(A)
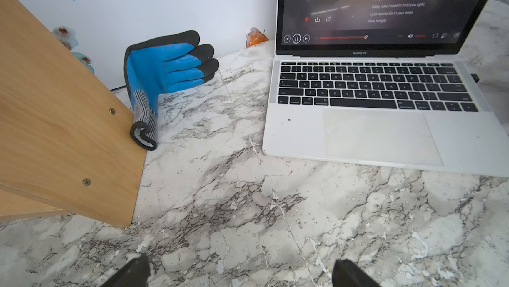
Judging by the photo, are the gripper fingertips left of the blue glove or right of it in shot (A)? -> Right
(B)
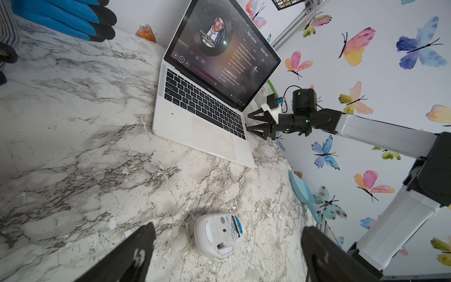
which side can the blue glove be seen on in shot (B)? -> Left
